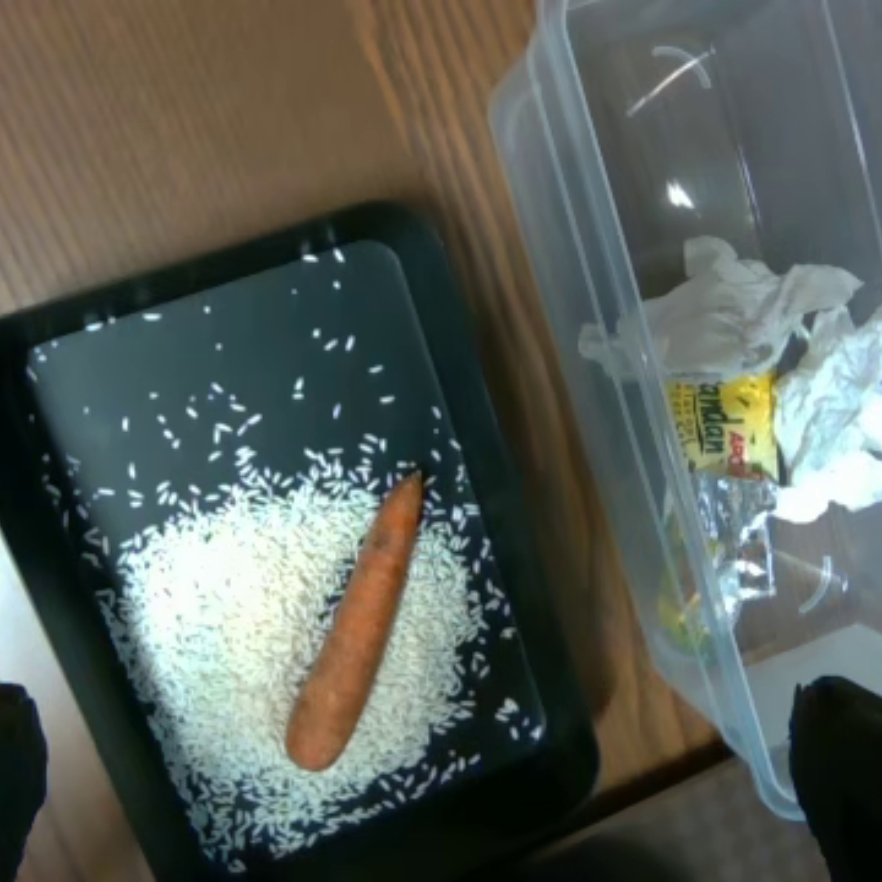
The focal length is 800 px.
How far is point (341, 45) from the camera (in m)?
0.324
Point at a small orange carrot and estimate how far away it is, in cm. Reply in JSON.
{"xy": [336, 689], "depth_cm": 32.6}
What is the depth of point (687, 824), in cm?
40.0
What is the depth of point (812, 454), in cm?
33.9
